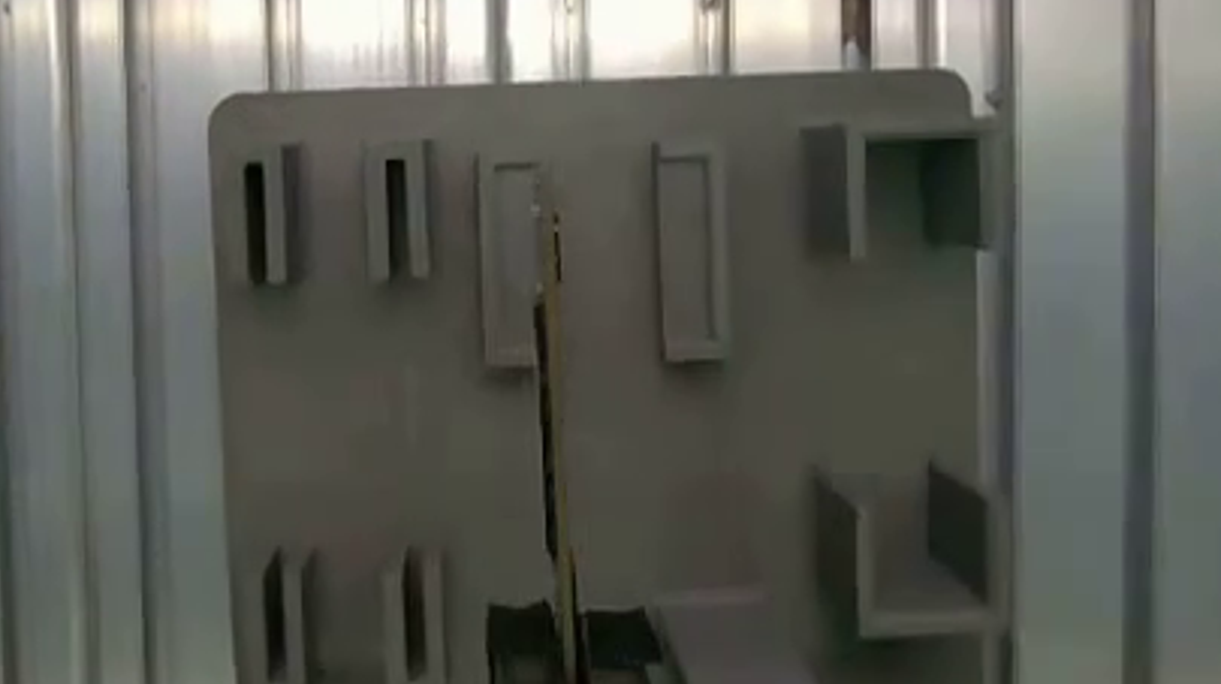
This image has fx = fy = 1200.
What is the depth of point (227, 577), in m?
0.335
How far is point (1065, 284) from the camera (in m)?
0.333
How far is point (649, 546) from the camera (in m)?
0.326
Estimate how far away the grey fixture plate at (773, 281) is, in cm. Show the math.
True size ≈ 20.5 cm
Edge pixels: (226, 436), (974, 411)
Apparent size = √((974 - 226)² + (436 - 411)²) = 748 px
Distance = focal length × true size / apparent size = 1200 × 20.5 / 748 = 32.9 cm
